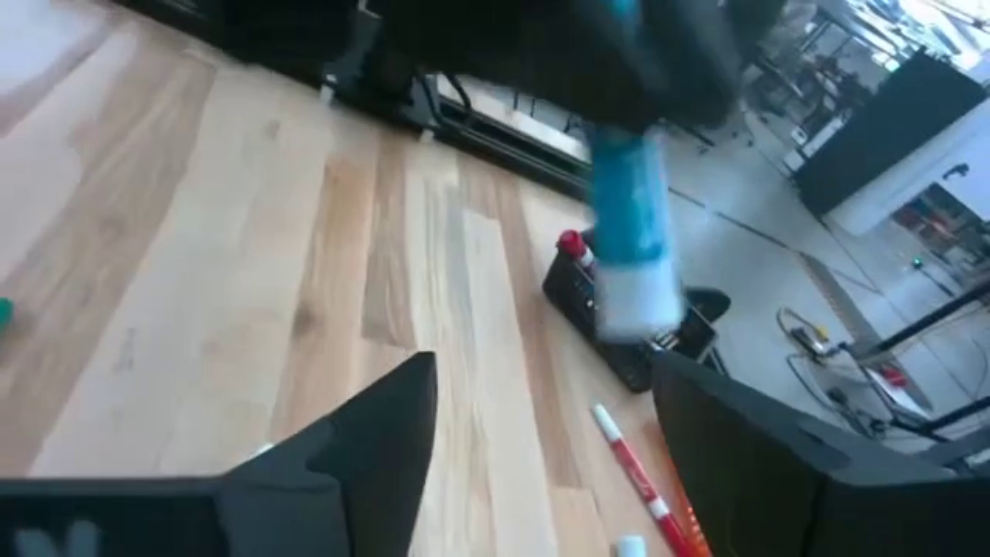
The pink marker near (652, 497): left or right of the hand? Answer: Confirmed: right.
Teleop question: on the wrist feed, do I drive up or down to aim at the pink marker near (652, 497)? Answer: Should be down.
Tell me whether the jaws would still fall short of the pink marker near (652, 497) once pushed 8 cm along their axis. Answer: Yep
